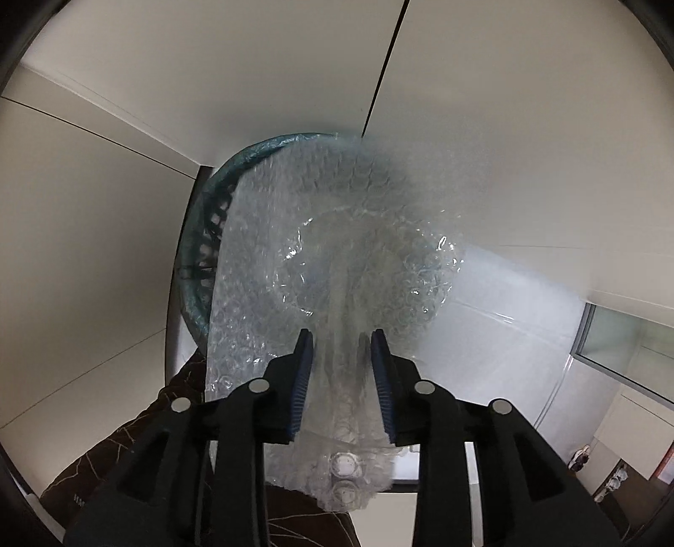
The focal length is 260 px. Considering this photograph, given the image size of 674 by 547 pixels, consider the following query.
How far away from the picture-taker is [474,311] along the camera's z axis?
698mm

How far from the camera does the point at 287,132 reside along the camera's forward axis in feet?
0.948

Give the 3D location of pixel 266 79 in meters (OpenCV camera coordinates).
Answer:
(-0.066, -0.167, 0.169)

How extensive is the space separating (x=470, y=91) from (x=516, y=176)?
0.121 meters

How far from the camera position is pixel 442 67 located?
0.109 m

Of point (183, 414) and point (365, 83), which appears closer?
point (183, 414)

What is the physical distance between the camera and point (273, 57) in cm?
13.6

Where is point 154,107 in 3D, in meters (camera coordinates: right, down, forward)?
(-0.264, -0.234, 0.233)

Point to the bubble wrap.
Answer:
[329, 252]

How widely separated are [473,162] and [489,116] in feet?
0.279

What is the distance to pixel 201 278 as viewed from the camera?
0.272 m

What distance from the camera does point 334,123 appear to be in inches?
9.24

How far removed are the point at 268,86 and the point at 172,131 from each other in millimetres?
297

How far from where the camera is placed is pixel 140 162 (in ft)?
1.250

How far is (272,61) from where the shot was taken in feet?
0.465

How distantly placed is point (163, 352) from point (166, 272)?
28.8 centimetres

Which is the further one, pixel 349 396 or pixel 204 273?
pixel 204 273

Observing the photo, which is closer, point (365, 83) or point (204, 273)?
point (365, 83)

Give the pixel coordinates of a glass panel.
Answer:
[623,336]
